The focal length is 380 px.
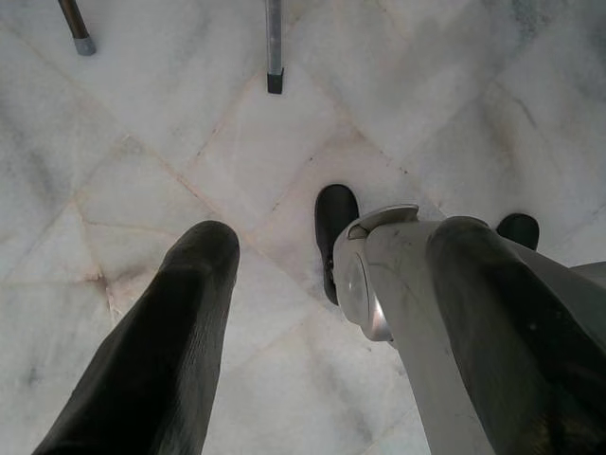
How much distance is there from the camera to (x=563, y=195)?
61.6 cm

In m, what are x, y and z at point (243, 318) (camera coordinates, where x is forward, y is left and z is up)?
(0.635, 0.100, -0.146)

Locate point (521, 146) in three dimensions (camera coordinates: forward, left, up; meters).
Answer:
(0.605, -0.349, 0.135)

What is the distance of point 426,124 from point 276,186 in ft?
0.845

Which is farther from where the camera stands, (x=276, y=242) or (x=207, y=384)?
(x=276, y=242)

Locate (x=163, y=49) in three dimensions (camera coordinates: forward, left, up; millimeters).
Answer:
(575, 215, 276)

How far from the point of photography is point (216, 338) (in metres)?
0.082

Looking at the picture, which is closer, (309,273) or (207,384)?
(207,384)

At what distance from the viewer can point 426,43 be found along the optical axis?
581 mm

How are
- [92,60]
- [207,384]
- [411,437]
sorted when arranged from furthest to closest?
[411,437], [92,60], [207,384]

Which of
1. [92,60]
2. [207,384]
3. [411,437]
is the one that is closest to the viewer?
[207,384]

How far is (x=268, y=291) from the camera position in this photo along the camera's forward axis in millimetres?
629

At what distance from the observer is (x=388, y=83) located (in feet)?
1.932

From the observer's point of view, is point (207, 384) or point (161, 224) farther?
point (161, 224)

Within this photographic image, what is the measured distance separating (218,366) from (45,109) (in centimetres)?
66.8

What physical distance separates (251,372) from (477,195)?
0.477 metres

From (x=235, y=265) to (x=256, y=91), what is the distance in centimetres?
53.6

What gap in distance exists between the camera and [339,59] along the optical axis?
1.909 ft

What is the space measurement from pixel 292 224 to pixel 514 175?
0.369m

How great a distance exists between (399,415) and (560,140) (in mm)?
529

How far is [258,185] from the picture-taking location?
1.990 ft

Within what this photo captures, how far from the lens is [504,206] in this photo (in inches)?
24.34

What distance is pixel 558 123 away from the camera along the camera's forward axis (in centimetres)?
60.0
